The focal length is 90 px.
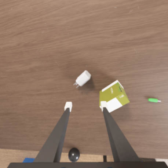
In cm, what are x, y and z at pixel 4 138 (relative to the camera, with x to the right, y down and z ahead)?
(-45.4, 31.0, 54.3)

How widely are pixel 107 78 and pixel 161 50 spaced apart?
0.501 ft

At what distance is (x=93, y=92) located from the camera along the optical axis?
0.323m

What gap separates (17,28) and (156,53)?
394 mm

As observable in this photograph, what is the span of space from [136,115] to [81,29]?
334mm

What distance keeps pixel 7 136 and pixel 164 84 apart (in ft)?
2.532

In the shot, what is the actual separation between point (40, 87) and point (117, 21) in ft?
1.049

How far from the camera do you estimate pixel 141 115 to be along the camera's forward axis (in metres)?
0.331

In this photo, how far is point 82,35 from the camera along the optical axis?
0.255 meters

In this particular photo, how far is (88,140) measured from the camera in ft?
1.430

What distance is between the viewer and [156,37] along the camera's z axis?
0.230 m

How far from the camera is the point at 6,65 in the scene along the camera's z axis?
0.334 meters

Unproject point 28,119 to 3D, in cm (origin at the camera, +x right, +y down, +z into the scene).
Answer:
(-26.0, 16.5, 44.0)

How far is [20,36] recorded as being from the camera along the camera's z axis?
0.284 m

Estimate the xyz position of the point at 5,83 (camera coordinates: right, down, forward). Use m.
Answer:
(-0.305, 0.000, 0.371)

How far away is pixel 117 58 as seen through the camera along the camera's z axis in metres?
0.265

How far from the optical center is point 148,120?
336 mm
